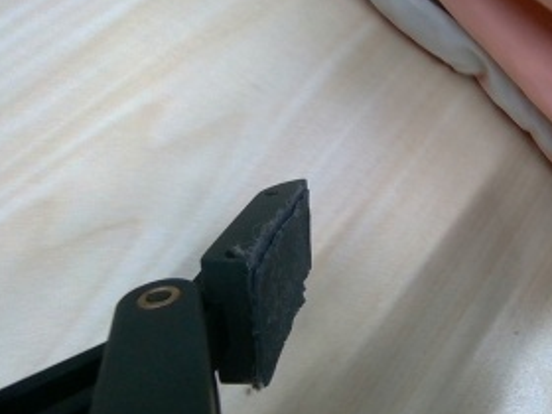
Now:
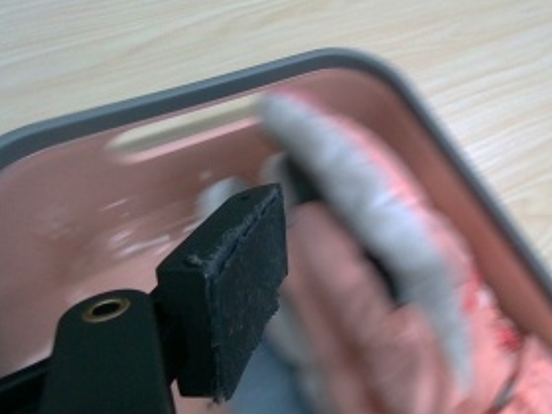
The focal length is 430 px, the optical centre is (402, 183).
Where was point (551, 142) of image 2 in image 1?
[144, 13]
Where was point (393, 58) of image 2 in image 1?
out of view
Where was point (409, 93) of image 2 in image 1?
out of view
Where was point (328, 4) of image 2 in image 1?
out of view
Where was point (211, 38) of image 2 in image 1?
out of view
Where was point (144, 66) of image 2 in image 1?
out of view
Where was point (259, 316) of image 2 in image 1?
on the gripper
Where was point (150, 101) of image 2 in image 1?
out of view
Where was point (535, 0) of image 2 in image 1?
out of view
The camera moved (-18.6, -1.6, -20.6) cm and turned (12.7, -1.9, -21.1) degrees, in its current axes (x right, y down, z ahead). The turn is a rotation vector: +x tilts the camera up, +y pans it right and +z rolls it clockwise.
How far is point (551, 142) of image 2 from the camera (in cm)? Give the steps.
Match in image 1: (144, 13)
Lens distortion: small
Without the rotation = (144, 13) rotated by (-12.7, 1.9, 21.1) degrees = (236, 46)
Shift in x = 236 - 551 = -315 px
Pixels from centre = 236 - 402 = -166 px
Depth = (focal length * move right - pixels from centre * move ahead) / shift = (430 * (-18.6) - (-166) * (-20.6)) / (-315) = (-7998 - 3419.6) / (-315) = -11417.6 / (-315) = 36.2 cm
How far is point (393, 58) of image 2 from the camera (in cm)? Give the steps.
Match in image 1: out of view, so can't triangulate
Depth ≈ 36.0 cm
